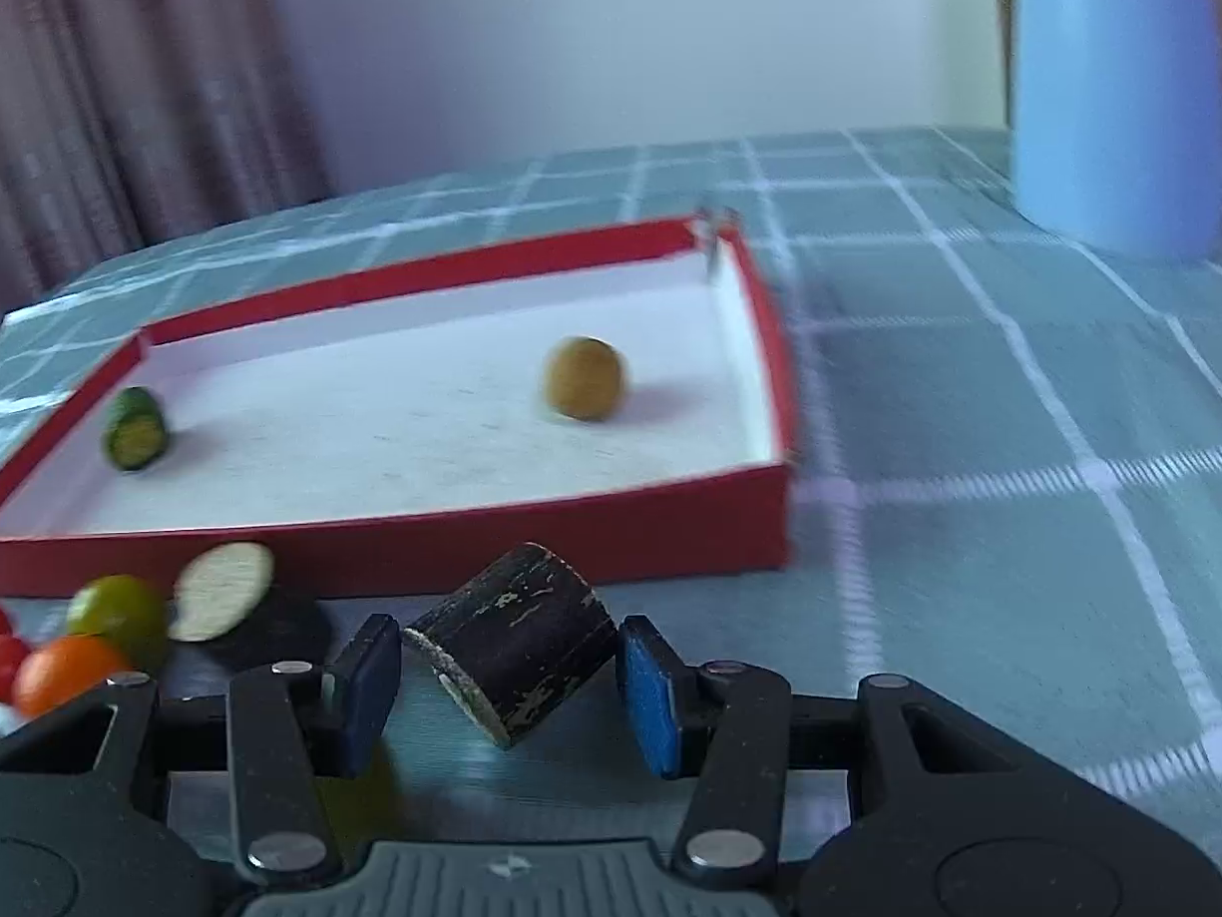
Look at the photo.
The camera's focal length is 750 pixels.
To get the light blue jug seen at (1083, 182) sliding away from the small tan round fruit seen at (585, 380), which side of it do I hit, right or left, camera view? left
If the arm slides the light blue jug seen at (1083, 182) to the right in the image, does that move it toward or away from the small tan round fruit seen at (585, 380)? away from
